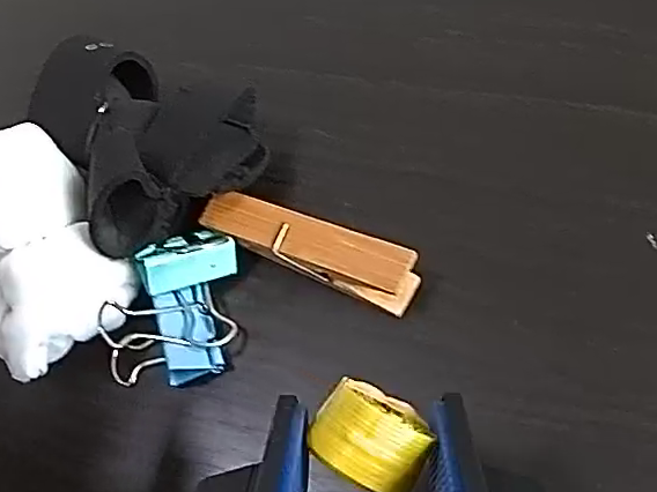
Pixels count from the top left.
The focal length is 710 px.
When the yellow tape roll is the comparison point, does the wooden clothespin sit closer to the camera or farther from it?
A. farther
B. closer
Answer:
A.
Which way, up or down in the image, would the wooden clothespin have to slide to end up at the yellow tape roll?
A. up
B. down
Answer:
B.
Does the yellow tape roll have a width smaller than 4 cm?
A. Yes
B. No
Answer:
A.
